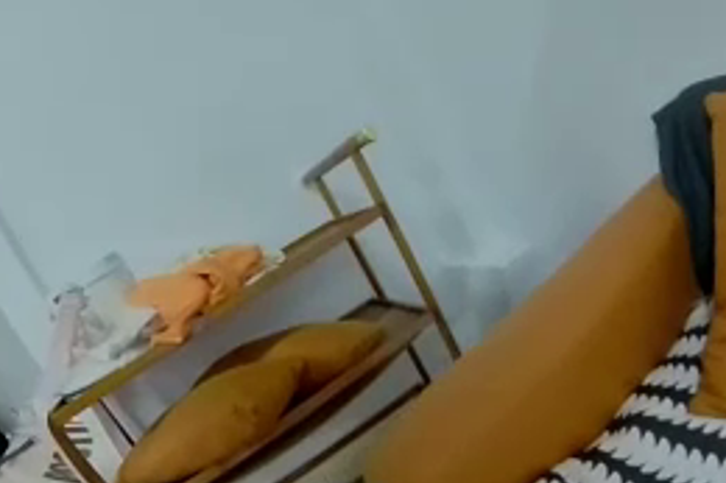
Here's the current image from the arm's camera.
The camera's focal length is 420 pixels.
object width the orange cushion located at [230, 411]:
13cm.
